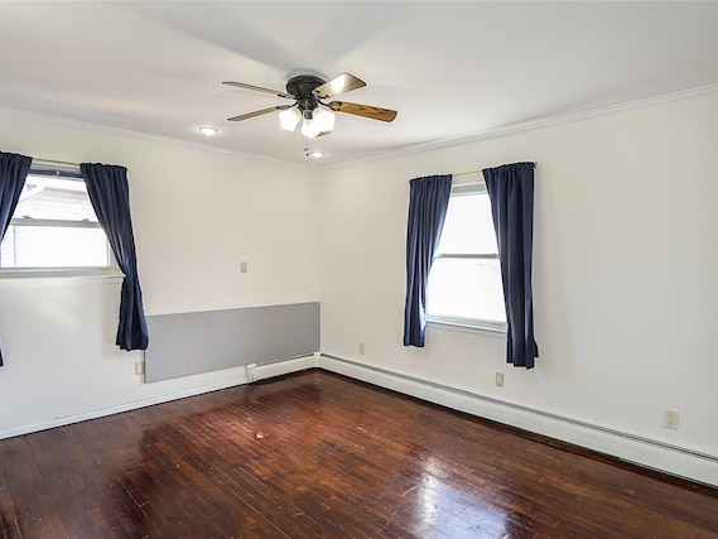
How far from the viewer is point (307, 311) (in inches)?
210

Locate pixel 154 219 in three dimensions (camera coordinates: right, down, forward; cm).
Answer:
(-193, -48, 407)

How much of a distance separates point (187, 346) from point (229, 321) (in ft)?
1.62

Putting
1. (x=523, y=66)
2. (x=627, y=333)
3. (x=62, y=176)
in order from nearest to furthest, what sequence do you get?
(x=523, y=66)
(x=627, y=333)
(x=62, y=176)

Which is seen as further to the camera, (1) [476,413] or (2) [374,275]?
(2) [374,275]

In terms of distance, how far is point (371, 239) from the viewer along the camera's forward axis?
4780 millimetres

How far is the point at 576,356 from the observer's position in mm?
3267

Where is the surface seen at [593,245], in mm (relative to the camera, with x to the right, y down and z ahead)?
(1753, -179, 3170)

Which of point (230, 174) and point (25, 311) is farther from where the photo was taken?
point (230, 174)

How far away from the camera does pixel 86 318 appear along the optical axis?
369 centimetres

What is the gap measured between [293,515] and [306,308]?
3070 mm

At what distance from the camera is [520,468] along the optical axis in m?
2.88

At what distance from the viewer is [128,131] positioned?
385cm

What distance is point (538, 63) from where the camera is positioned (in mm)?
2383

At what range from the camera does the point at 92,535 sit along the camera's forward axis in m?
2.21

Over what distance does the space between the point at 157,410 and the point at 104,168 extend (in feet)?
7.22

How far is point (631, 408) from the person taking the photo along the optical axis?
9.85ft

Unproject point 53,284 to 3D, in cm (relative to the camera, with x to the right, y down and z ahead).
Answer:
(-249, 12, 352)

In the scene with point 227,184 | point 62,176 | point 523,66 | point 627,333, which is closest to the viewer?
point 523,66

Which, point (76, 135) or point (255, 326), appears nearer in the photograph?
point (76, 135)

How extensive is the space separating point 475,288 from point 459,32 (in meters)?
2.37

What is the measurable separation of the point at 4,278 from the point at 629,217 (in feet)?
15.2

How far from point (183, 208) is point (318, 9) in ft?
9.49
